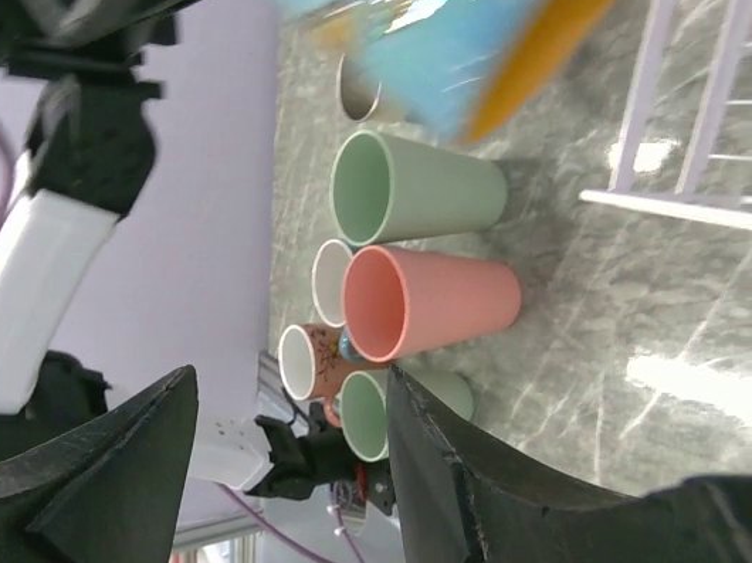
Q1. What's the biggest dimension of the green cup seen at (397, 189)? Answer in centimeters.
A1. 14.1 centimeters

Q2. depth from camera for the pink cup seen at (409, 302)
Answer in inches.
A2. 15.1 inches

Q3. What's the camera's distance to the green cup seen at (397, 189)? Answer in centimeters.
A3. 39.0 centimeters

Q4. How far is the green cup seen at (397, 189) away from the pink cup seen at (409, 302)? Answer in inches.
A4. 3.2 inches

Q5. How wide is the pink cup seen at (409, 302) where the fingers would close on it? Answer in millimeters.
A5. 73 millimeters

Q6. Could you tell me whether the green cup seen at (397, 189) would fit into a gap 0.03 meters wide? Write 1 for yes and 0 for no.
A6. 0

